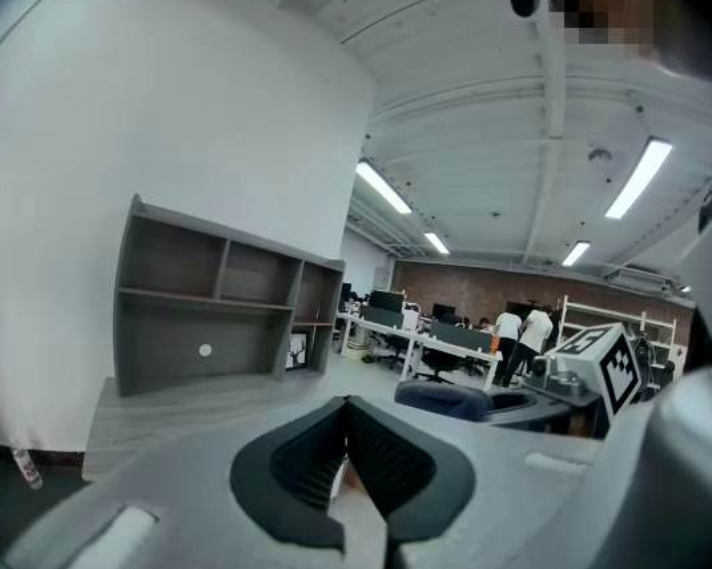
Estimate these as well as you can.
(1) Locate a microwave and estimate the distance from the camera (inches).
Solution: not found
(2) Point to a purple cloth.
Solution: not visible
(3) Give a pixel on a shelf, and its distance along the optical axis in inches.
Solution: column 214, row 314, 26.9 in
